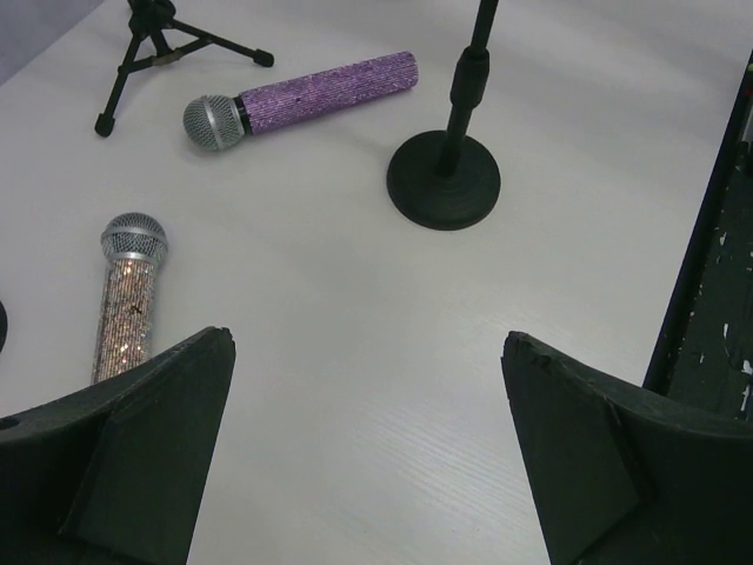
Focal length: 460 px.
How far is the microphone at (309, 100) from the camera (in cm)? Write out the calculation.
Real size ≈ 23.7 cm
Edge pixels: (184, 129), (416, 77)
Size in the image = √((416 - 184)² + (129 - 77)²) = 238 px
Depth = focal length · real size / size in the image = 460 · 23.7 / 238 = 45.8 cm
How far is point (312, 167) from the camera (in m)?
0.45
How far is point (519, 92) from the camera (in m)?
0.50
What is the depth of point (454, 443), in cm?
35.6
